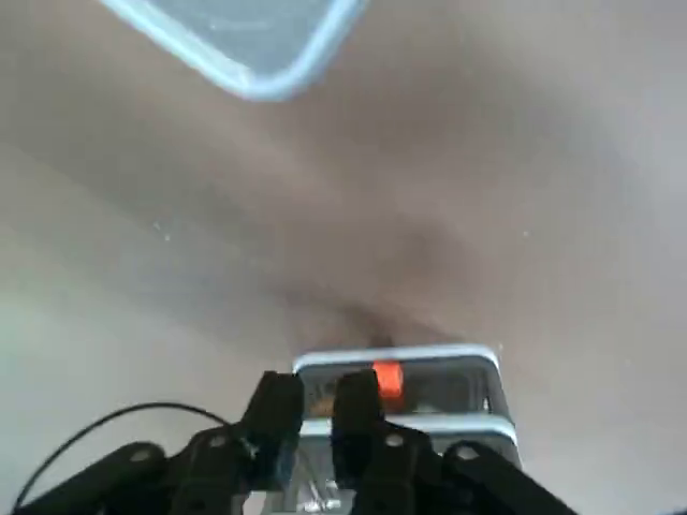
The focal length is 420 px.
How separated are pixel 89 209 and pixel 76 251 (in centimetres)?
3.5

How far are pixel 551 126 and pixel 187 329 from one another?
0.771ft

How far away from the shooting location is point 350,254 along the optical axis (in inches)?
8.67

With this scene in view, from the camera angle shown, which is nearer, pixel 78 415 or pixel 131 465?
pixel 131 465

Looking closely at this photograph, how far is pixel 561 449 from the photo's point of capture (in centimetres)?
31.0

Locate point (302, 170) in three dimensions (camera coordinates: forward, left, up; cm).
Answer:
(19.3, 2.1, 4.3)

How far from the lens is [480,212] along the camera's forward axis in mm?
198

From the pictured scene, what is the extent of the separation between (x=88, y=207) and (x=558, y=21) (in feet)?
0.758

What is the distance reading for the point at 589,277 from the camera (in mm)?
214

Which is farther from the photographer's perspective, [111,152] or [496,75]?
[111,152]

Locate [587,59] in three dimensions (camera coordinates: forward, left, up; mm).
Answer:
(154, -90, 76)

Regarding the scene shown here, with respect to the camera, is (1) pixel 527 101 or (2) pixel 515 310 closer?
(1) pixel 527 101

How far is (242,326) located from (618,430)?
271mm

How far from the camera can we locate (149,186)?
0.676ft

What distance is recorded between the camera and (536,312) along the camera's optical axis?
9.11 inches

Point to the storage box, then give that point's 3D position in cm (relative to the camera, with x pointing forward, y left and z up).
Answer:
(397, 398), at (23.4, -2.9, -7.7)

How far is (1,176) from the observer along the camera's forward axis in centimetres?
21.1

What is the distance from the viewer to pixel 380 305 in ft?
0.786
